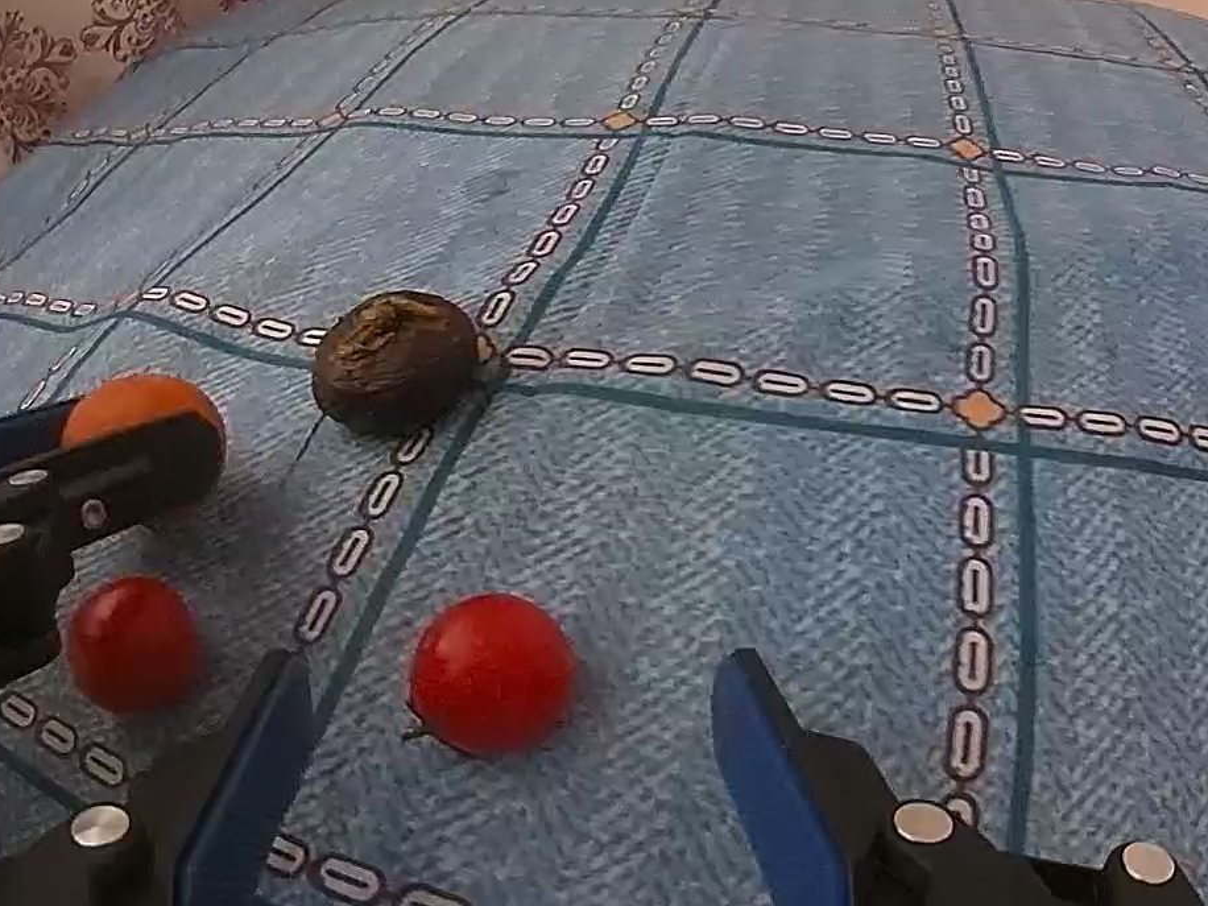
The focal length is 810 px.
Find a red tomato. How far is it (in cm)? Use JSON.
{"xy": [491, 674], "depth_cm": 12.6}
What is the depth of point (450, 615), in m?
0.134
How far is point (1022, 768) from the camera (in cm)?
11.0
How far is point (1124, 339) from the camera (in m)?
0.163
